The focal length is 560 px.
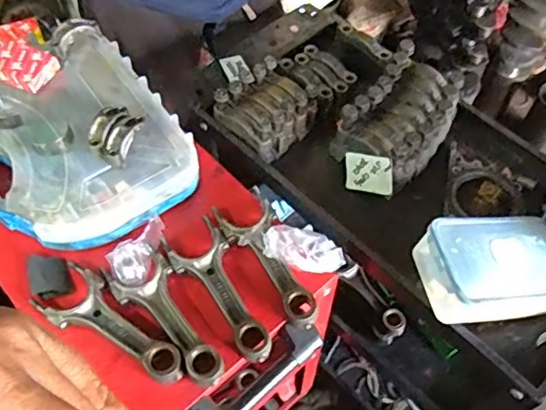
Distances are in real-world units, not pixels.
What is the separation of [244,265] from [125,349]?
0.585 ft

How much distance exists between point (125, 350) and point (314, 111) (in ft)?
1.52

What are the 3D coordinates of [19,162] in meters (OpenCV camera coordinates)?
(-0.344, -0.058, 0.772)

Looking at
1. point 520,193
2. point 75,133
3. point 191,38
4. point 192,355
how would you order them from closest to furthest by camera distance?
point 192,355, point 75,133, point 520,193, point 191,38

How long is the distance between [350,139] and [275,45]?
0.25 metres

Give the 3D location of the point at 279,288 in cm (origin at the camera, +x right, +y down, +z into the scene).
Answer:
(0.9, 10.7, 72.0)

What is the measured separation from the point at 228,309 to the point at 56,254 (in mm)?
257

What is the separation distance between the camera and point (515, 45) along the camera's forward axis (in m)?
1.51

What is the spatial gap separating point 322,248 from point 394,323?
37.0cm

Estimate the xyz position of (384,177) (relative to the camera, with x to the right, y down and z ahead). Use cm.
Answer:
(16.6, -4.0, 83.9)

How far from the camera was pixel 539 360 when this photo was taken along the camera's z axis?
0.74 m

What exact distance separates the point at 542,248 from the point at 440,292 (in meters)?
0.15

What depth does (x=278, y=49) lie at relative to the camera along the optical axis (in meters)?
0.98

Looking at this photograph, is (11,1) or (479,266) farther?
(11,1)

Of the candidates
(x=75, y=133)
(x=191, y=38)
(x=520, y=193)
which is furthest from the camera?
(x=191, y=38)

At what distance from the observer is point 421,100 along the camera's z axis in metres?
0.87

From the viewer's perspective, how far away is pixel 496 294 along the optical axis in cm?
67.4

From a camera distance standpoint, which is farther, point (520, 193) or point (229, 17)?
point (229, 17)

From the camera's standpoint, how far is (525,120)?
171.0 centimetres

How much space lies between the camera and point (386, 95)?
87.3 centimetres

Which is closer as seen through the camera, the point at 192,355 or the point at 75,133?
the point at 192,355

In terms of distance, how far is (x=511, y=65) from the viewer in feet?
5.11

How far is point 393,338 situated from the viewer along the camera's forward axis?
1038 mm
